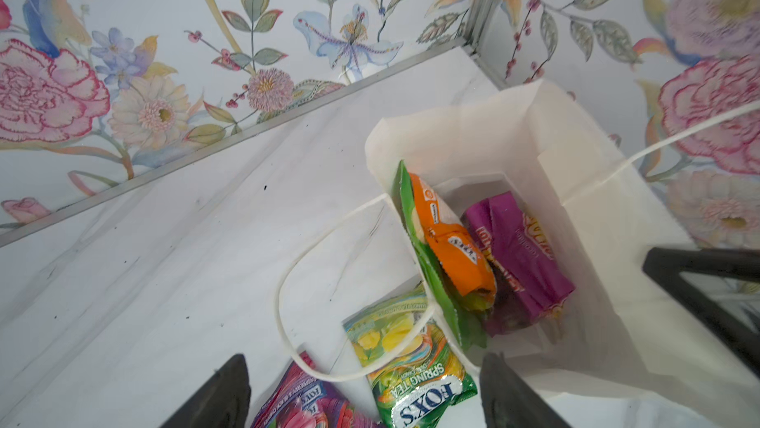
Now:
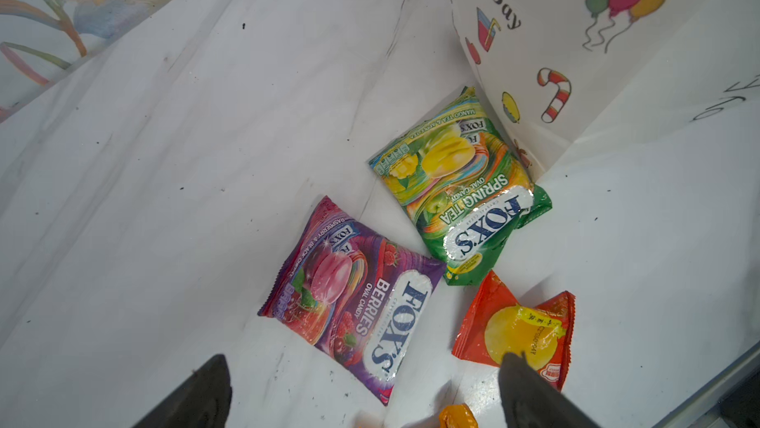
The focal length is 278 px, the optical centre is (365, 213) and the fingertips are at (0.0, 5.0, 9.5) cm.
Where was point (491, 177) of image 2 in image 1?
[432, 364]
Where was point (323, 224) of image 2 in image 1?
[298, 381]
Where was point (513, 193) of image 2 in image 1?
[447, 380]
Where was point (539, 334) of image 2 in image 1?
out of view
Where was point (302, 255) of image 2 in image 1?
[277, 406]
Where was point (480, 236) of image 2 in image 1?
[419, 412]
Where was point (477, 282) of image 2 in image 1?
out of view
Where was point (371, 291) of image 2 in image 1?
out of view
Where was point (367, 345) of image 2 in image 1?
out of view
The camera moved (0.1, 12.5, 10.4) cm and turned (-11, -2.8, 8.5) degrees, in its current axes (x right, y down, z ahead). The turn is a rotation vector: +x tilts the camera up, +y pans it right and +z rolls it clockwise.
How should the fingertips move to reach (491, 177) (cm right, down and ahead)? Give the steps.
Same point in image 1: (432, 364)
Lens distortion: small, but non-square pixels can throw off triangulation
Estimated depth: about 26.6 cm
Right of the camera: about 12.0 cm
Down from the camera: about -3.3 cm
From the fingertips = (right, down, depth) - fingertips = (12.0, -3.3, 26.6) - (0.0, 5.0, 9.5) = (12.0, -8.3, 17.1) cm
Between the fingers? no
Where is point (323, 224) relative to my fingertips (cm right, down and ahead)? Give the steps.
Same point in image 1: (298, 381)
Lens distortion: small, but non-square pixels can throw off triangulation
Estimated depth: about 28.1 cm
Right of the camera = (x - centre x) * depth / focal length = (323 - 365) * 28.1 / 278 = -4.2 cm
Down from the camera = (y - centre y) * depth / focal length = (224 - 213) * 28.1 / 278 = 1.1 cm
From the fingertips = (right, down, depth) - fingertips = (-4.2, 1.1, 28.1) - (0.0, 5.0, 9.5) = (-4.2, -3.9, 18.6) cm
Between the fingers? no
